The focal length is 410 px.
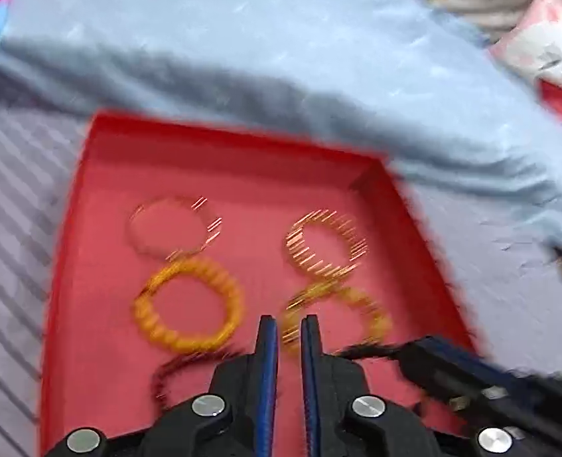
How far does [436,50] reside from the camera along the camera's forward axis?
0.788m

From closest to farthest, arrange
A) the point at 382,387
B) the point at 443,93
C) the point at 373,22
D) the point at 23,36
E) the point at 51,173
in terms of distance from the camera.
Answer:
the point at 382,387
the point at 51,173
the point at 23,36
the point at 443,93
the point at 373,22

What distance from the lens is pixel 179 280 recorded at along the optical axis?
25.2 centimetres

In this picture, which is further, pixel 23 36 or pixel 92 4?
pixel 92 4

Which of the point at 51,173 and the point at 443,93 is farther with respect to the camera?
the point at 443,93

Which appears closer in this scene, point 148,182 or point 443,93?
point 148,182

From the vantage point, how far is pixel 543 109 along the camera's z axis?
0.915m

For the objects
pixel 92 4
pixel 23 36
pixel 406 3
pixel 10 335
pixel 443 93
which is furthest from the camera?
pixel 406 3

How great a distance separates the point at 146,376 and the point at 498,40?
1.326 meters

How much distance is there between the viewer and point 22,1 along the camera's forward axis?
35.9cm

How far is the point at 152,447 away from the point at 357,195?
326 mm

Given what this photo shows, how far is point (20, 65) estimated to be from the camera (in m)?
0.340

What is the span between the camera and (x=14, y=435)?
153 mm

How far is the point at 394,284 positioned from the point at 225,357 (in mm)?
149

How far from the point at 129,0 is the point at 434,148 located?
1.431 ft

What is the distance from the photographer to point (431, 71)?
0.649 meters

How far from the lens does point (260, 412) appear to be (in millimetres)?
80

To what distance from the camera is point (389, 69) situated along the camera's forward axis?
1.847ft

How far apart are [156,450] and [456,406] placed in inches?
4.15

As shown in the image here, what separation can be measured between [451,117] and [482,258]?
24.2cm

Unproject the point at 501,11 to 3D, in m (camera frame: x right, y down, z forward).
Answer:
(0.711, -0.696, 1.039)

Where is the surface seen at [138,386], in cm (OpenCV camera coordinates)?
(-7.6, 8.5, 19.7)

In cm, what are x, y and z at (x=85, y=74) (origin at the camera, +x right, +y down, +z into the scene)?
(-20.2, -15.8, 36.4)
